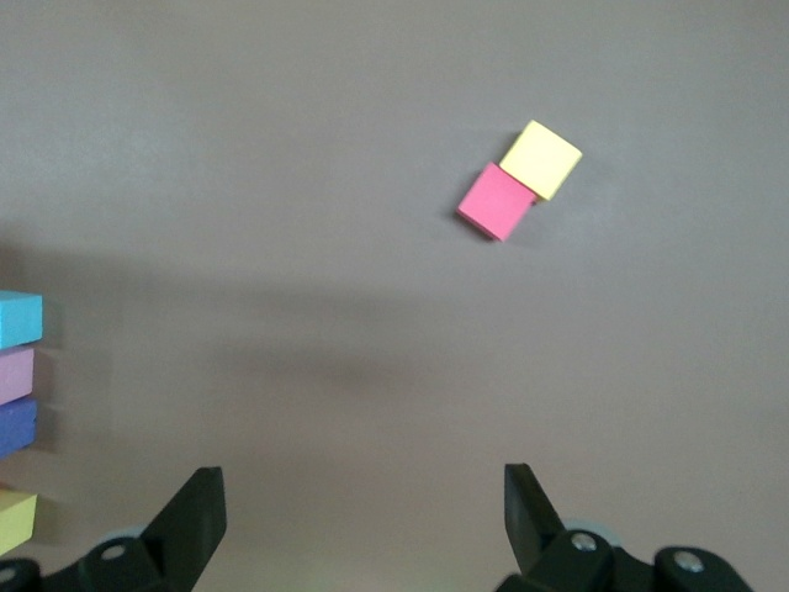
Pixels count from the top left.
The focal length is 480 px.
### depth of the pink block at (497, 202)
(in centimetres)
around 50.5 centimetres

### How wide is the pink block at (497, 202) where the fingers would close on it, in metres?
around 0.062 metres

